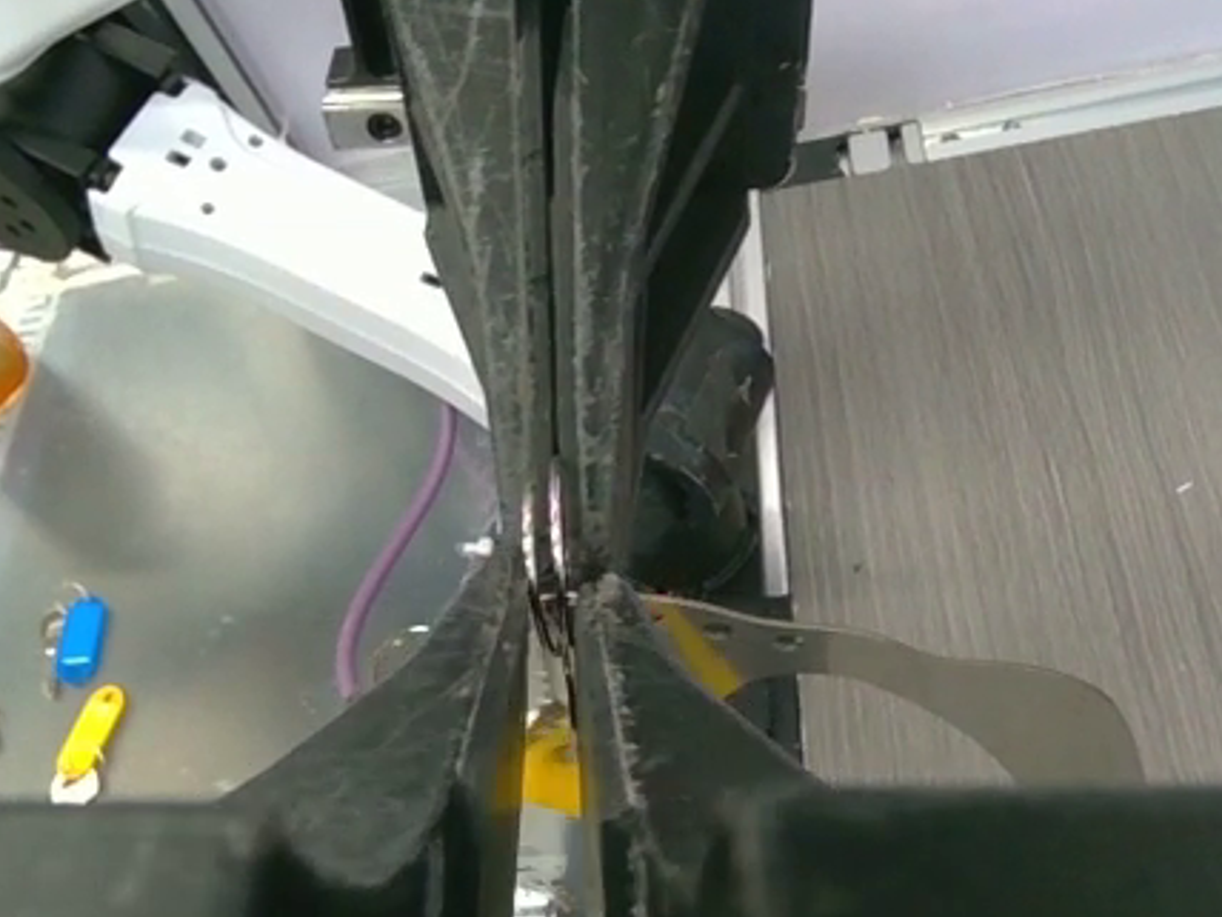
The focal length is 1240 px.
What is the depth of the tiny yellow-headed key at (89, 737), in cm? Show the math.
Real size: about 5.0 cm
Edge pixels: (66, 782), (117, 686)
Size in pixels = sqrt((117 - 66)^2 + (782 - 686)^2) = 109 px
Depth = focal length * real size / size in pixels = 1240 * 5.0 / 109 = 56.9 cm
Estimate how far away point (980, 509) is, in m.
0.538
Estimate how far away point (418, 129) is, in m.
0.152
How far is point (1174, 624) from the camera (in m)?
0.486
